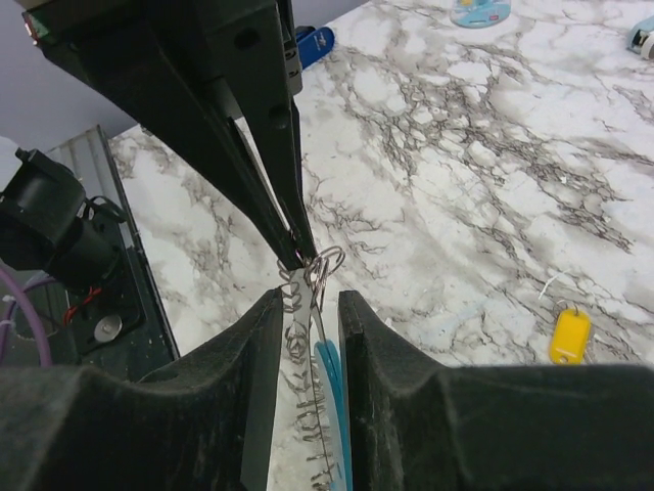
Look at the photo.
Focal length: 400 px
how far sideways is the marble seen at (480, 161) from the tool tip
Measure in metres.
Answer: right by 0.170 m
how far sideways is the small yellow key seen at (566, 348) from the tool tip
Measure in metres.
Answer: right by 0.186 m
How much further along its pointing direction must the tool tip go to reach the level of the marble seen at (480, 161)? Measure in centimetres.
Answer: approx. 25.4 cm
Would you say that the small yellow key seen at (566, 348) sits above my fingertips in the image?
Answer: no
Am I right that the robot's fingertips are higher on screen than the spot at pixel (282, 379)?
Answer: yes
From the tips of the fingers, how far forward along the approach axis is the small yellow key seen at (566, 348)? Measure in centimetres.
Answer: approx. 4.8 cm
